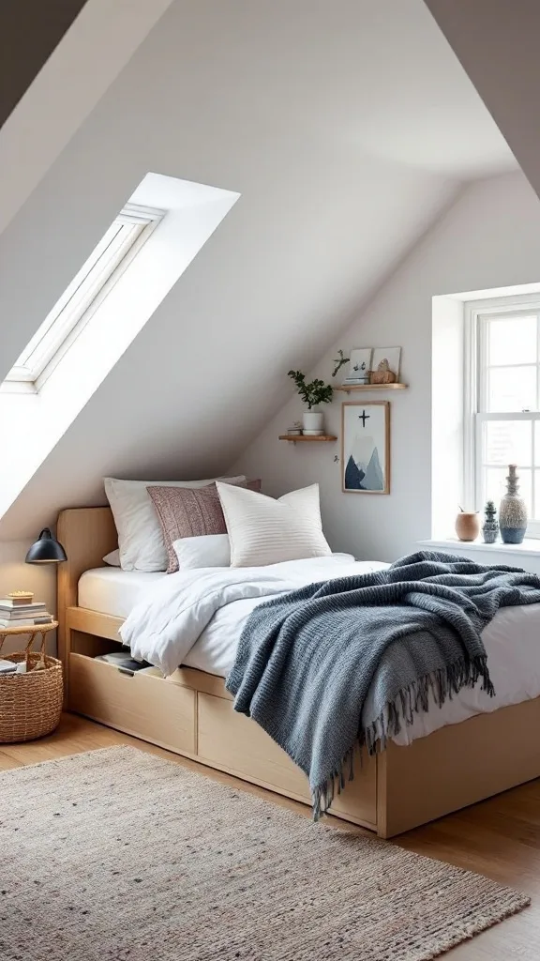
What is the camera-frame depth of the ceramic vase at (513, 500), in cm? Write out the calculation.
Opposite edges: (513, 464), (512, 544)
Real span across the view ≈ 37.4 cm
Span in pixels = sqrt((513 - 512)^2 + (544 - 464)^2) = 80 px
Focal length ≈ 960 px
Distance = focal length * real span / span in pixels = 960 * 37.4 / 80 = 448.8 cm
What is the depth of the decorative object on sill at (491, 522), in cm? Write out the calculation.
Opposite edges: (490, 501), (490, 544)
Real span across the view ≈ 20.7 cm
Span in pixels = 544 - 501 = 43 px
Distance = focal length * real span / span in pixels = 960 * 20.7 / 43 = 462.1 cm
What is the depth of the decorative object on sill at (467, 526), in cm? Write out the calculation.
Opposite edges: (466, 511), (466, 542)
Real span across the view ≈ 14.8 cm
Span in pixels = 542 - 511 = 31 px
Distance = focal length * real span / span in pixels = 960 * 14.8 / 31 = 458.3 cm
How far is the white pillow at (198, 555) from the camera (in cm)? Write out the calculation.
Opposite edges: (176, 555), (230, 549)
Real span across the view ≈ 25.1 cm
Span in pixels = sqrt((230 - 176)^2 + (555 - 549)^2) = 54 px
Distance = focal length * real span / span in pixels = 960 * 25.1 / 54 = 446.2 cm
